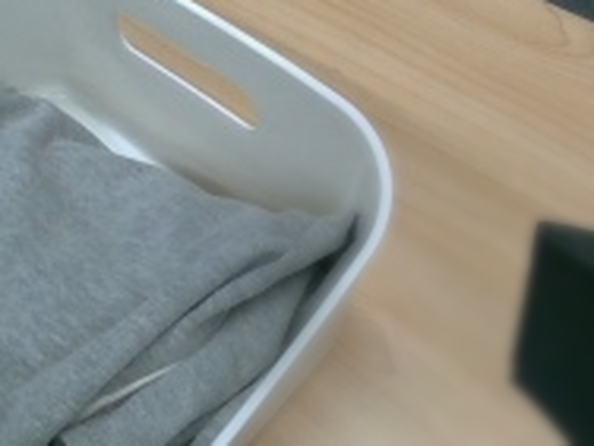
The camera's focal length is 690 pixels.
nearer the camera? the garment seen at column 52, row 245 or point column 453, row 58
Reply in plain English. Of the garment seen at column 52, row 245 and point column 453, row 58, the camera is closer to the garment seen at column 52, row 245.
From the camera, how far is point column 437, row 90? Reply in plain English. The distance between the lens and point column 437, row 90 is 12.3 in.
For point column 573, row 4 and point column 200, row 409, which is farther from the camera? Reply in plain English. In terms of distance to the camera, between point column 573, row 4 and point column 200, row 409 the larger belongs to point column 573, row 4.
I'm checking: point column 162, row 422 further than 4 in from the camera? yes
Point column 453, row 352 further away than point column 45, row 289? yes
